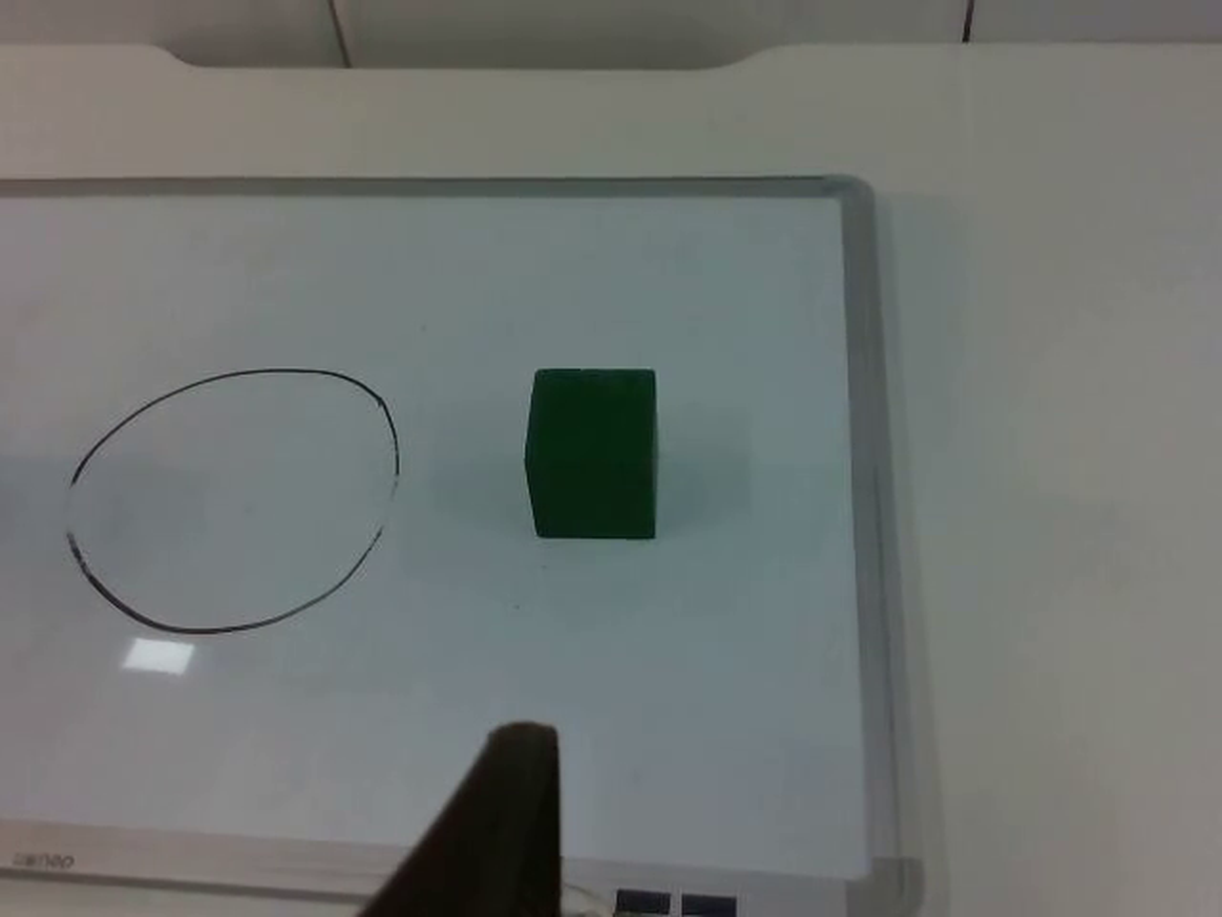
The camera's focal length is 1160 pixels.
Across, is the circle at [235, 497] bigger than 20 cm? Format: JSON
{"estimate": false}
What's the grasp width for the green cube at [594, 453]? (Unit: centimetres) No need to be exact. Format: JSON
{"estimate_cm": 5}
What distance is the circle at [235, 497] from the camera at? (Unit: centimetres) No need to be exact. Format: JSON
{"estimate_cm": 50}
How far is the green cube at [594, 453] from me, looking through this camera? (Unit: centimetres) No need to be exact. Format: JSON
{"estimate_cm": 43}
